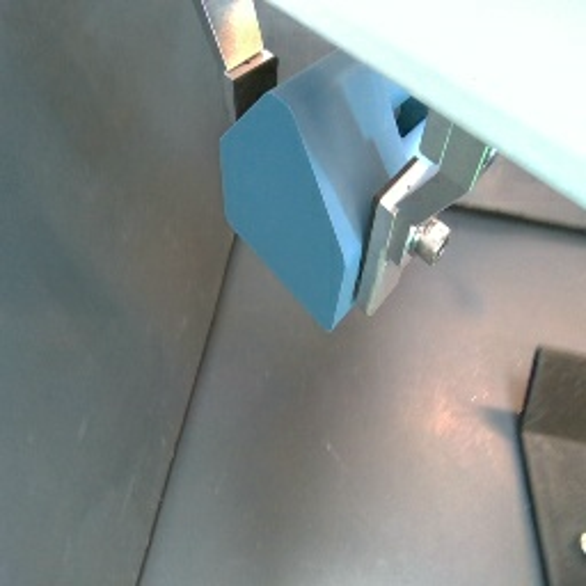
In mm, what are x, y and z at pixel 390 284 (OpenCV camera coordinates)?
(40, -3, 136)

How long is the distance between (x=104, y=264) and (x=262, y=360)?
0.105m

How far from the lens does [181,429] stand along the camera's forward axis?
0.217 m

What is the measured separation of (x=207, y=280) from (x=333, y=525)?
14.0 centimetres

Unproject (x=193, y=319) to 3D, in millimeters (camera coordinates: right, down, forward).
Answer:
(-60, 12, 232)

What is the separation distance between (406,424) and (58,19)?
27.0cm

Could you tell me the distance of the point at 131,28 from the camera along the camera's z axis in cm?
23.7

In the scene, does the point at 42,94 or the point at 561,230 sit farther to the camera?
the point at 561,230

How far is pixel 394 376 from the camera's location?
0.785ft

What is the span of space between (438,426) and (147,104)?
245 mm

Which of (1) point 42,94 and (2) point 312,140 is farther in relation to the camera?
(1) point 42,94

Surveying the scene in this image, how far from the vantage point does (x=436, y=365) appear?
24.5 centimetres

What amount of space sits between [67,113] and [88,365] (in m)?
0.103

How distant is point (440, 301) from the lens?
10.63 inches

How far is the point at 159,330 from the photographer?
210mm

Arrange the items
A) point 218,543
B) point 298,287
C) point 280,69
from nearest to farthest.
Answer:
1. point 298,287
2. point 218,543
3. point 280,69

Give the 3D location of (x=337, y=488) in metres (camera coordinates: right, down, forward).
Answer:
(0.029, 0.083, 0.205)

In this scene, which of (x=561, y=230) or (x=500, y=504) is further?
(x=561, y=230)

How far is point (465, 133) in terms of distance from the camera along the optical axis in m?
0.091

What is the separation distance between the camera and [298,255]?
14.0 cm

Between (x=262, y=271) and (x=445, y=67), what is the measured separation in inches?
8.52

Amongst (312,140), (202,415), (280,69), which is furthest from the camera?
(280,69)

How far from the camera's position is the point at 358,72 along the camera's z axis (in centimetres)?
13.4
